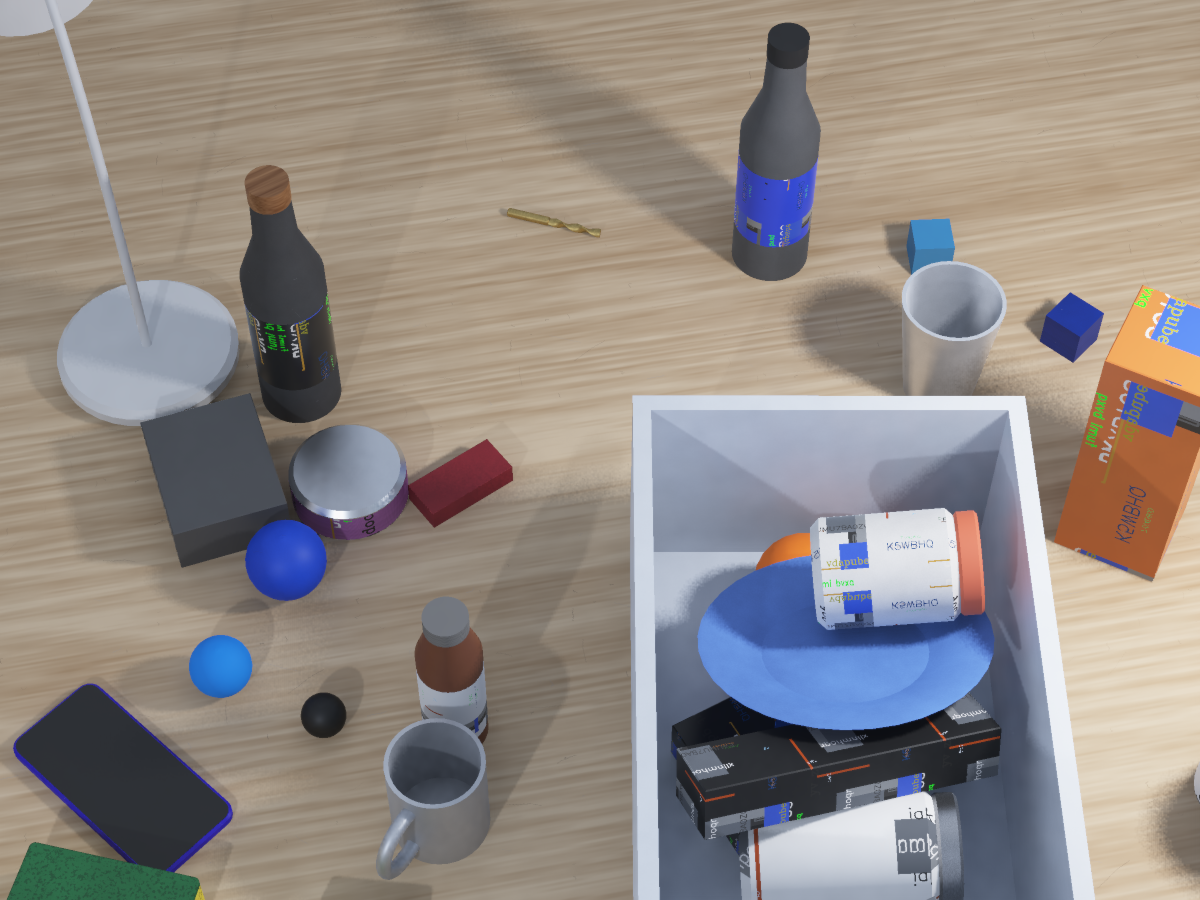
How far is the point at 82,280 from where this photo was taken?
181.6 cm

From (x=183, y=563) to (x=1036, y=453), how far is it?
2.065 feet

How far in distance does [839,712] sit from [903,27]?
0.78m

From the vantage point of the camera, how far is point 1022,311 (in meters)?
1.80

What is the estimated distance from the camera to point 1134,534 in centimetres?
161.7

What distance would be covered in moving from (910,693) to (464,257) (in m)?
0.58

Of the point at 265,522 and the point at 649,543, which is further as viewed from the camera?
the point at 265,522

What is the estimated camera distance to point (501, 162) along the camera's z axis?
6.208 ft

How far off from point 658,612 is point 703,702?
0.259ft

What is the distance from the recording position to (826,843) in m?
1.40

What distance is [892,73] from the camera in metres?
1.95

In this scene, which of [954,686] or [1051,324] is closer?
[954,686]

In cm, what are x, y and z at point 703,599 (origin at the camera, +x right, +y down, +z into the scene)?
(7.3, 10.6, 163.5)

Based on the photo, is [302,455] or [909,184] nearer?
[302,455]

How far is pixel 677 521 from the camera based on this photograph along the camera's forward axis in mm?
1629

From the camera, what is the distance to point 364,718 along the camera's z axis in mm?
1581

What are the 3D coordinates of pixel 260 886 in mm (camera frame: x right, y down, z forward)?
(-221, 284, 1506)

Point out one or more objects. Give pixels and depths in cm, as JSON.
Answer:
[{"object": "block", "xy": [460, 483], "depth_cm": 167.7}, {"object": "bottle", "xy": [451, 667], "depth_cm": 147.8}]
